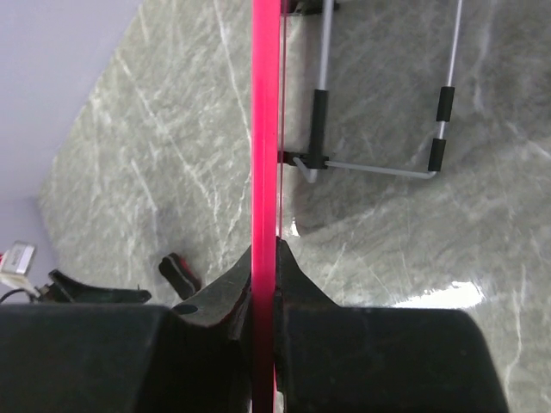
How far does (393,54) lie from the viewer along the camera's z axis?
294mm

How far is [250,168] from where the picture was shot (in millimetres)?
411

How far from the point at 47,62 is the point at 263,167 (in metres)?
0.610

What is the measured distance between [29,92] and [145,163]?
24.1cm

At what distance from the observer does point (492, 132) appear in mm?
259

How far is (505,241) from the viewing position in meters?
0.263

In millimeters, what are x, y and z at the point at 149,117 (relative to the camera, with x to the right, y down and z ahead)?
(-205, -135, 520)

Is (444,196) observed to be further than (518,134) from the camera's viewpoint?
Yes

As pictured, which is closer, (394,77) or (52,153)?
(394,77)

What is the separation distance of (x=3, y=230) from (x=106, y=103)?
0.494 m

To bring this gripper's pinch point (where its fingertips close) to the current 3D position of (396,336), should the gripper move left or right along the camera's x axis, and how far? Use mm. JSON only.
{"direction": "right", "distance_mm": 16}

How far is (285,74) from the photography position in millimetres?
363

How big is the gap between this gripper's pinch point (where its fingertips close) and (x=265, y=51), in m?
0.092

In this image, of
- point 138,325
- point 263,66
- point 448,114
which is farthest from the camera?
point 448,114

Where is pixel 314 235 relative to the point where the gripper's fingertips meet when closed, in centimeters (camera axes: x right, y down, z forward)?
(4.1, 1.5, 22.0)

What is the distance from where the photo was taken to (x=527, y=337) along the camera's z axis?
264 millimetres

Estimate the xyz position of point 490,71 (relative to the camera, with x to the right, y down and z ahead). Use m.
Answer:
(0.158, -0.101, 0.254)

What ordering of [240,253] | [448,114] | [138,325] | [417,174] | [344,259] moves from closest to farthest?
[138,325], [448,114], [417,174], [344,259], [240,253]

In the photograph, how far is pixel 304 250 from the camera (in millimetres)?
381

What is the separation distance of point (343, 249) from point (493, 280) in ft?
0.444

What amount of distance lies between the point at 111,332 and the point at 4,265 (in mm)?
485

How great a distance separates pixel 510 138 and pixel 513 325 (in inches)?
5.83

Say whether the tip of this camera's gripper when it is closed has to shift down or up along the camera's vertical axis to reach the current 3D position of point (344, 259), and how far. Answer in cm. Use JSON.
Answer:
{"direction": "down", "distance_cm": 3.8}

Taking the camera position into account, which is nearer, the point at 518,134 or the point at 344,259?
the point at 518,134

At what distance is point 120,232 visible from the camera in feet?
2.046

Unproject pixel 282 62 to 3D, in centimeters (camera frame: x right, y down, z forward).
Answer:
(0.1, -15.3, 36.3)

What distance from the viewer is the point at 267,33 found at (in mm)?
73
